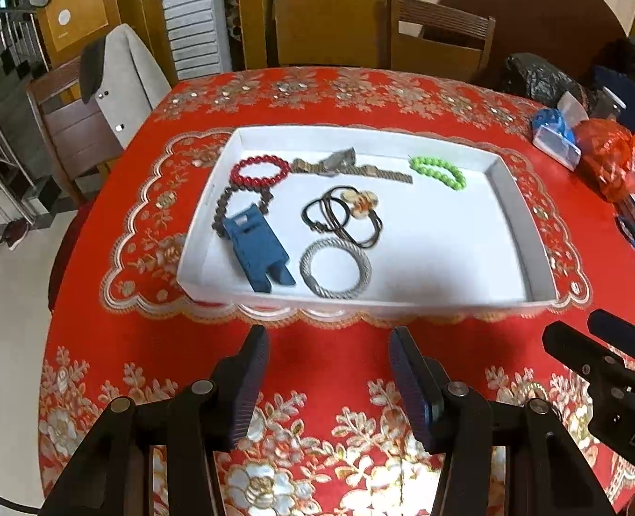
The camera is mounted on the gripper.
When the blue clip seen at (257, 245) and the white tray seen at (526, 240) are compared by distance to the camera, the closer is the blue clip.
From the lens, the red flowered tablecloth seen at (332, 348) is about 8 in away.
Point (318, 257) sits 10 in from the camera.
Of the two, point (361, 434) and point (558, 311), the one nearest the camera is point (361, 434).
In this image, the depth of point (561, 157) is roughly 14 in.
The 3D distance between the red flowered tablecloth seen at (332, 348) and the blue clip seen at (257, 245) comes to 4 in.
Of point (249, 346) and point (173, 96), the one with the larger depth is point (173, 96).
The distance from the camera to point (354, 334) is 9 in.
